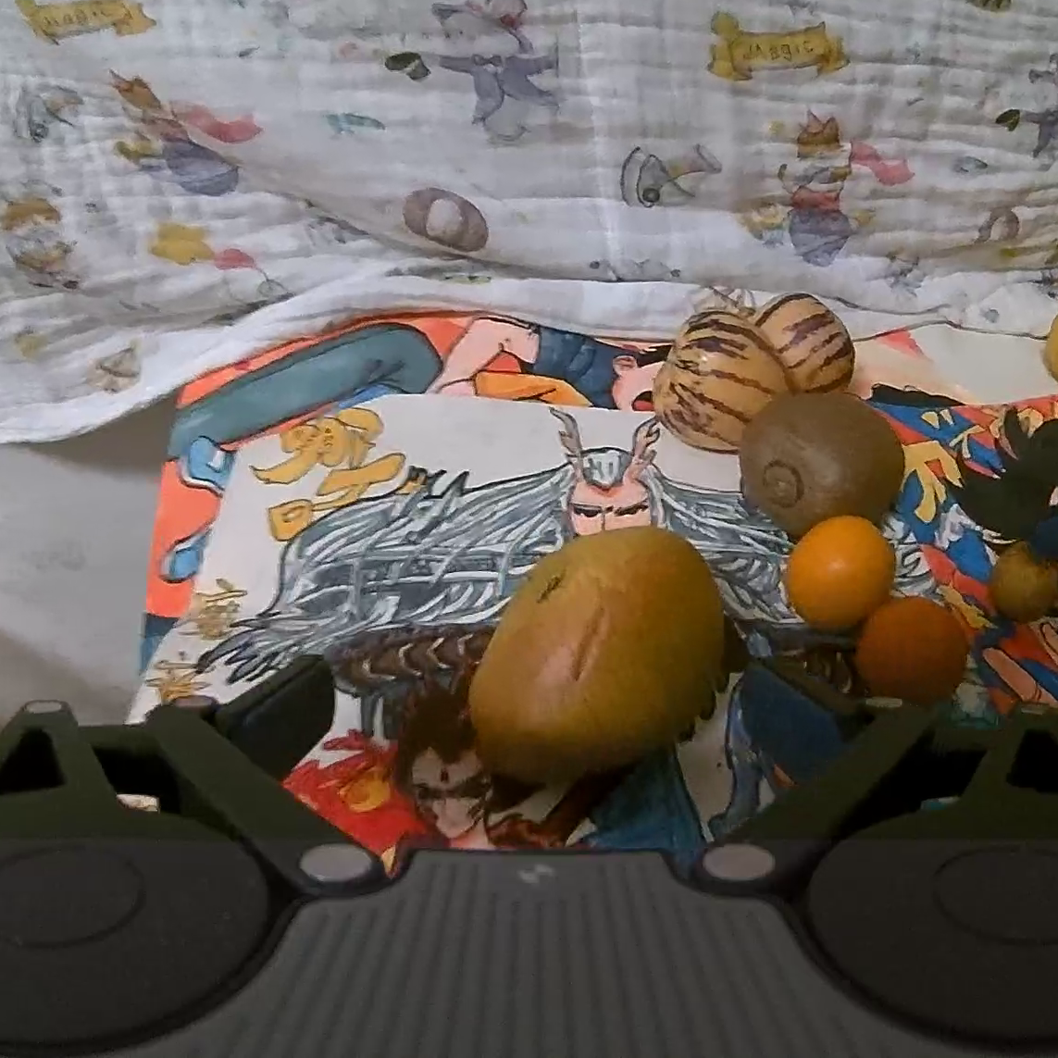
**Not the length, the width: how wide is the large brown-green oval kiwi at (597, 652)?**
6 cm.

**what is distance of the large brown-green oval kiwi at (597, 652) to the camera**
14 cm.

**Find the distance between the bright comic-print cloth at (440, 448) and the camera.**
26 cm.

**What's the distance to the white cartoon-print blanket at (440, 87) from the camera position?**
25 cm.

